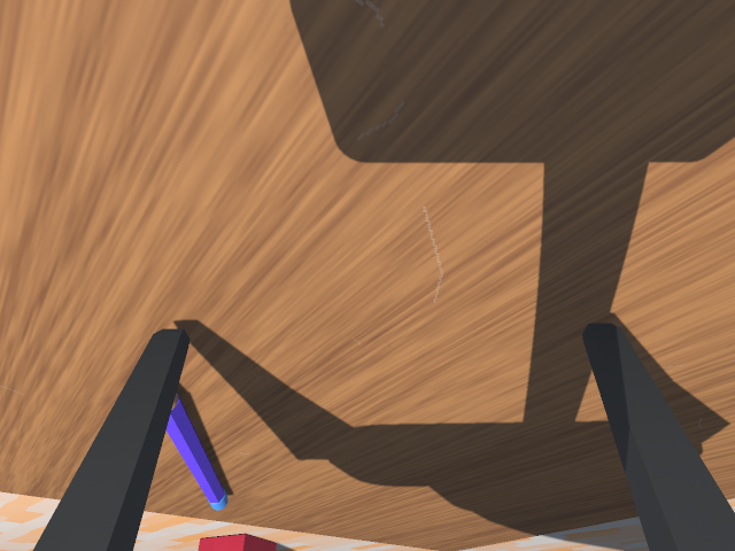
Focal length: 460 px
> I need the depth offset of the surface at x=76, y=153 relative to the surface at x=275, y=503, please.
-166 mm
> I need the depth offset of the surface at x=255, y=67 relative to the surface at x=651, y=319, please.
-47 mm
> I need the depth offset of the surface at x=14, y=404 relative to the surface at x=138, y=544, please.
-189 mm
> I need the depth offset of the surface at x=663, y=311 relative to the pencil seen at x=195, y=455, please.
-54 mm
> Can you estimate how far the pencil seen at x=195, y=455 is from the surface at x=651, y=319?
144 mm
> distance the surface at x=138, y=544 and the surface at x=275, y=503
167 mm
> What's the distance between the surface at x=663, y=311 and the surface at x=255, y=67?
99 mm
